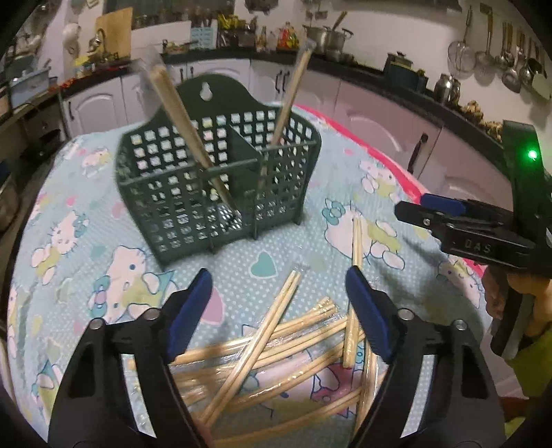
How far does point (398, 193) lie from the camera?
331 millimetres

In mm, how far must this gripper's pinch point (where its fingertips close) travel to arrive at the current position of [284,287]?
55

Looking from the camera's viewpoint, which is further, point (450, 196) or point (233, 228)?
point (450, 196)

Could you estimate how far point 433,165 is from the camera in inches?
16.47

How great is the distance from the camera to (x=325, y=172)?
0.346 metres

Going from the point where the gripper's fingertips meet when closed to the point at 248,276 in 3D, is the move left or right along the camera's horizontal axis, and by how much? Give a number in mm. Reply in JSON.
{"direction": "left", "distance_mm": 26}

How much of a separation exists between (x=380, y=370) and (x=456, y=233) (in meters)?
0.134

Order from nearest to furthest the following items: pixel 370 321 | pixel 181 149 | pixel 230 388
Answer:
pixel 370 321
pixel 230 388
pixel 181 149

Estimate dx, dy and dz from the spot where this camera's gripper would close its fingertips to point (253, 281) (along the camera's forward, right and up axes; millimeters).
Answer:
(68, -22, -25)

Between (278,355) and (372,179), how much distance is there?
1.047 feet

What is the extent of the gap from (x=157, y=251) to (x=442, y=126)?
1.965ft

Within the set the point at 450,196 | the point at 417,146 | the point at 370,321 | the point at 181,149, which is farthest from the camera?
the point at 417,146

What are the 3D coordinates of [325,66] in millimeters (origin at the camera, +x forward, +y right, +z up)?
(611, 182, 559)

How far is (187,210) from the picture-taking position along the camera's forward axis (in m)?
0.170

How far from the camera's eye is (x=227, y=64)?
1046 millimetres

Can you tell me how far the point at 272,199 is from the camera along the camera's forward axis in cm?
21.5

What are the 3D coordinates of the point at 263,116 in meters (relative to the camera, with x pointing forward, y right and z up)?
(0.220, -0.014, 0.116)

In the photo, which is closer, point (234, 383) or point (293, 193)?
point (234, 383)

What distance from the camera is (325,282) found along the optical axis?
205 millimetres

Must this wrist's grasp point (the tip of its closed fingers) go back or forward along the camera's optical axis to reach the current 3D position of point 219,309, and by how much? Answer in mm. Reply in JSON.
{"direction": "forward", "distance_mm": 43}

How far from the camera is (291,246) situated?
0.762 ft

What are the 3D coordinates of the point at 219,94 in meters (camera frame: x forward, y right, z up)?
(0.179, -0.055, 0.124)

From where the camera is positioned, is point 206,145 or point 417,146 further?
point 417,146

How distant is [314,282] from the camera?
205 mm

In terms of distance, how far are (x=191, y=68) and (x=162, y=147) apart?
3.972 feet

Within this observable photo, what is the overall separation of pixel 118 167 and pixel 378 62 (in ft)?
4.500

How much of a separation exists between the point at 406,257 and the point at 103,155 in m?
0.592
